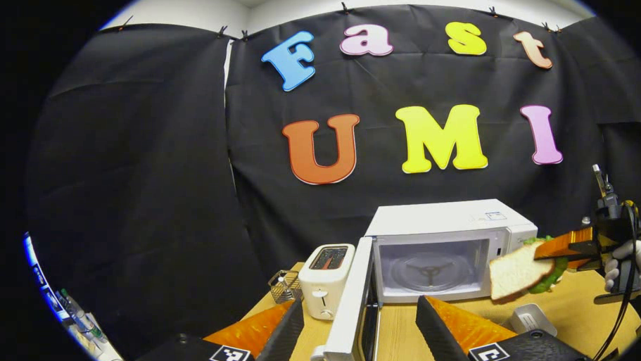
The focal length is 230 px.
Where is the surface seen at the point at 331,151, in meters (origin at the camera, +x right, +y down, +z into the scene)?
(0.040, -0.123, 0.836)

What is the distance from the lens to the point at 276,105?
883 mm

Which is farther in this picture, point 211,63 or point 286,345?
point 211,63

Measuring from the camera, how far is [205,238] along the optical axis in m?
0.768

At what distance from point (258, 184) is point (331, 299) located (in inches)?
23.41

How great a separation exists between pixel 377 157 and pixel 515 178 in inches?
22.08

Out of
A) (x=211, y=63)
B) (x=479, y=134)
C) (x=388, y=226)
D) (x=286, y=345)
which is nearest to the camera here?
(x=286, y=345)

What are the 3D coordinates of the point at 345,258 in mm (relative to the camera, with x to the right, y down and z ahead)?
(56, 217, 519)

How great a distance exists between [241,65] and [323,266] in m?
1.045

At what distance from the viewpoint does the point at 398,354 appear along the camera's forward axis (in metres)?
0.295

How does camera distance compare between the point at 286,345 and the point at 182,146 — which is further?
the point at 182,146

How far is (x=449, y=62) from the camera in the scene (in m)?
0.687

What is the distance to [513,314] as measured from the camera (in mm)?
263

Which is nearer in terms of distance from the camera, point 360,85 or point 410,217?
point 410,217

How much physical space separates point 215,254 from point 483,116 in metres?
1.209

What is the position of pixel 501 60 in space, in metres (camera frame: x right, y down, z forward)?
(0.718, -0.640, 0.600)

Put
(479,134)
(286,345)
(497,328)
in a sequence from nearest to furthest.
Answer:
(497,328) → (286,345) → (479,134)

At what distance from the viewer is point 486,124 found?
666 mm

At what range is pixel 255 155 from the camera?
89.4 cm

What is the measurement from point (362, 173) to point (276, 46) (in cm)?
79.5

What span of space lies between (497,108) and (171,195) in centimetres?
129.1

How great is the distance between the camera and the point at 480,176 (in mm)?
687

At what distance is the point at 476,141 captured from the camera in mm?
688
